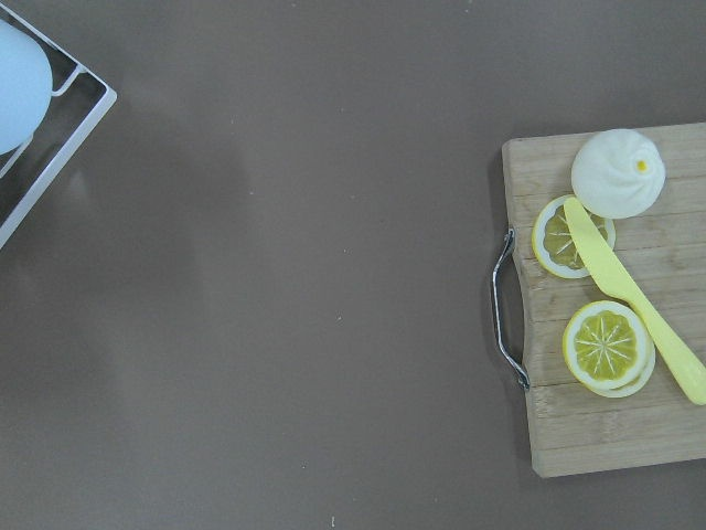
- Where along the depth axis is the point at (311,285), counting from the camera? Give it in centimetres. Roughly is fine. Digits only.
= 36
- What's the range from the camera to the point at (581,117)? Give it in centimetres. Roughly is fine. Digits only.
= 37
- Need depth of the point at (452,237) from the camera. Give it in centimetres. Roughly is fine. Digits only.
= 37
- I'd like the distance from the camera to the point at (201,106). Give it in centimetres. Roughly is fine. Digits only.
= 36
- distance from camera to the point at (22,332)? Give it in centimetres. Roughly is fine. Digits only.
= 36
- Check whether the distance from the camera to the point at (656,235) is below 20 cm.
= no
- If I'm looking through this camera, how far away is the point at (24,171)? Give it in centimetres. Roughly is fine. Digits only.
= 36
